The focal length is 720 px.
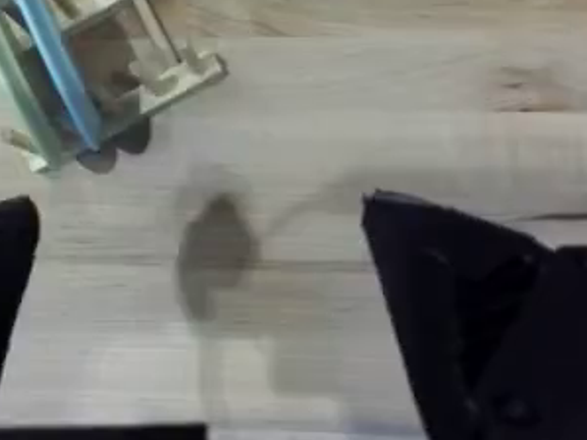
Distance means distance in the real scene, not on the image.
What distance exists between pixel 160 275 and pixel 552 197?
224mm

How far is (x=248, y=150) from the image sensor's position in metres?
0.418

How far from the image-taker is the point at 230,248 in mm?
417

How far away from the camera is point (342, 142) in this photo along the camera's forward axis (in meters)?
0.419

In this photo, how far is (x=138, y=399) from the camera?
41.4 centimetres

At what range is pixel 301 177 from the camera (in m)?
0.418

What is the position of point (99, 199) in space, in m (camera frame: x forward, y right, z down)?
(0.417, -0.115, -0.012)

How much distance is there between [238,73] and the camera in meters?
0.419

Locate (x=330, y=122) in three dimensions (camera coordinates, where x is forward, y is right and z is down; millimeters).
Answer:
(419, 21, -56)

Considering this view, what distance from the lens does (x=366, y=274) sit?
417mm

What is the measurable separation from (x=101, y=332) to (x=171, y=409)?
59mm

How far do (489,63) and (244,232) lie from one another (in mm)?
169

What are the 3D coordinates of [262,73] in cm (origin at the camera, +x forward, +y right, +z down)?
(41.9, -1.9, -8.6)

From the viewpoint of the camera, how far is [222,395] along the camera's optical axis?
0.414m

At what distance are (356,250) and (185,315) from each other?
0.342 ft

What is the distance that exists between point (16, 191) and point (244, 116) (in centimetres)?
14.4

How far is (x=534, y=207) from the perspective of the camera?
0.419 meters

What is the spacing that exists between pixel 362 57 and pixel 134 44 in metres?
0.135
